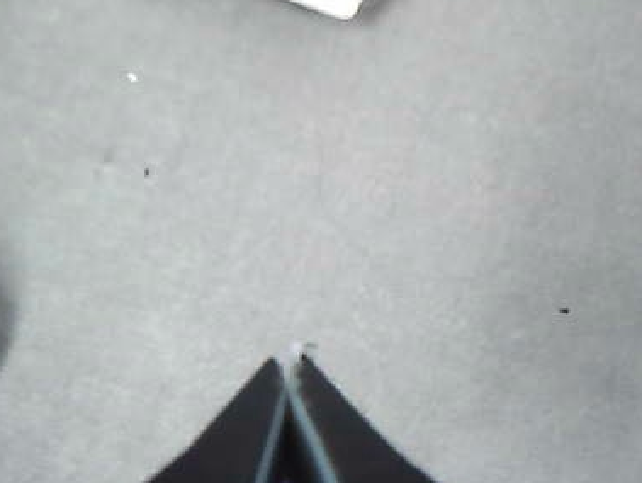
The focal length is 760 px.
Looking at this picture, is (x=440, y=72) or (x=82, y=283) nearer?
(x=82, y=283)

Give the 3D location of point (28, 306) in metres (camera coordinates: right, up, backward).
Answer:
(-0.156, -0.035, -0.404)

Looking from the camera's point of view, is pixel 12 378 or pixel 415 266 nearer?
pixel 12 378

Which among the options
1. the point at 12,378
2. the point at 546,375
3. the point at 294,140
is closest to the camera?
the point at 12,378

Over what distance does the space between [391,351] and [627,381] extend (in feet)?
0.42

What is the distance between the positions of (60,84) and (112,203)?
83 mm

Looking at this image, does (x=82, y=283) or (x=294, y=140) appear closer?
(x=82, y=283)

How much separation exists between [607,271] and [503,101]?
11.9cm

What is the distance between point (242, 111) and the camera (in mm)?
453

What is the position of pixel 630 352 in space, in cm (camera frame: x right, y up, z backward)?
(17.0, -6.1, -42.9)

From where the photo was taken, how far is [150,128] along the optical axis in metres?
0.44

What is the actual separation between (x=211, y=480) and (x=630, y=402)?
38.2cm

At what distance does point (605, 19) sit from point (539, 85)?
70 millimetres

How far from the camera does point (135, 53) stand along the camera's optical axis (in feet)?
1.50

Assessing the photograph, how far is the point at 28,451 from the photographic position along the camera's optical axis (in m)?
0.38

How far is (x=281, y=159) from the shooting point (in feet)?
1.46

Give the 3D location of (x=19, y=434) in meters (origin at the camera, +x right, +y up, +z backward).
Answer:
(-0.152, -0.097, -0.383)

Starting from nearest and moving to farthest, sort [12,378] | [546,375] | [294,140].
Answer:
1. [12,378]
2. [546,375]
3. [294,140]

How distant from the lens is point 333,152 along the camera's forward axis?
45.1 cm

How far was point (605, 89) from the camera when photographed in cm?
48.3

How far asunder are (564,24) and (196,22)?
0.23 m

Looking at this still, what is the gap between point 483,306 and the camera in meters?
0.43

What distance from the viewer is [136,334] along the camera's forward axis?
15.96 inches
